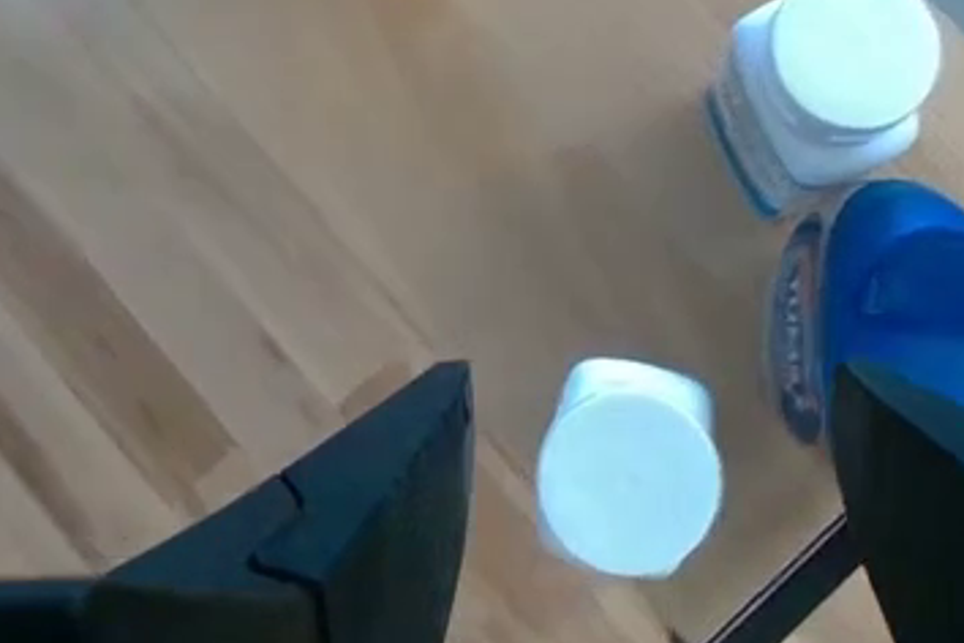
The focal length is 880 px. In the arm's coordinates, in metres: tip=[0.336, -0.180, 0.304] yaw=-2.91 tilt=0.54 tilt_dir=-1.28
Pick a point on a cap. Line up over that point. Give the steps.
Cap: pixel (627, 450)
Where the gripper would land: (643, 400)
Offset right in the picture: about -0.003 m
Offset up in the picture: about -0.010 m
Picture right, in the arm's axes = (cos(yaw), sin(yaw)) = (cos(-2.91), sin(-2.91)) = (-0.973, -0.230)
Picture up, in the arm's axes = (-sin(yaw), cos(yaw)) = (0.230, -0.973)
Move = offset right * picture right + offset up * picture up = -0.003 * (-0.973, -0.230) + (-0.010) * (0.230, -0.973) = (0.001, 0.010) m
New position = tip + move = (0.336, -0.180) + (0.001, 0.010) = (0.337, -0.170) m
Length of the move = sqrt(0.001^2 + 0.010^2) = 0.010 m
Lined up to begin with (within 0.02 m)? 0.010 < 0.02, so yes
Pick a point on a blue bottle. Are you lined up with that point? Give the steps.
Blue bottle: pixel (894, 295)
Where the gripper would land: (643, 400)
Offset right in the picture: about 0.054 m
Offset up in the picture: about 0.022 m
Picture right, in the arm's axes = (cos(yaw), sin(yaw)) = (cos(-2.91), sin(-2.91)) = (-0.973, -0.230)
Picture up, in the arm's axes = (-sin(yaw), cos(yaw)) = (0.230, -0.973)
Move = offset right * picture right + offset up * picture up = 0.054 * (-0.973, -0.230) + 0.022 * (0.230, -0.973) = (-0.047, -0.034) m
New position = tip + move = (0.336, -0.180) + (-0.047, -0.034) = (0.289, -0.214) m
Length of the move = sqrt((-0.047)^2 + (-0.034)^2) = 0.058 m
Lined up (within 0.02 m)? 0.058 >= 0.02, so no
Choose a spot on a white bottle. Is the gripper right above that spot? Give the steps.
White bottle: pixel (826, 80)
Where the gripper would land: (643, 400)
Offset right in the picture: about 0.042 m
Offset up in the picture: about 0.071 m
Picture right, in the arm's axes = (cos(yaw), sin(yaw)) = (cos(-2.91), sin(-2.91)) = (-0.973, -0.230)
Picture up, in the arm's axes = (-sin(yaw), cos(yaw)) = (0.230, -0.973)
Move = offset right * picture right + offset up * picture up = 0.042 * (-0.973, -0.230) + 0.071 * (0.230, -0.973) = (-0.025, -0.079) m
New position = tip + move = (0.336, -0.180) + (-0.025, -0.079) = (0.311, -0.259) m
Length of the move = sqrt((-0.025)^2 + (-0.079)^2) = 0.083 m
Lined up (within 0.02 m)? 0.083 >= 0.02, so no
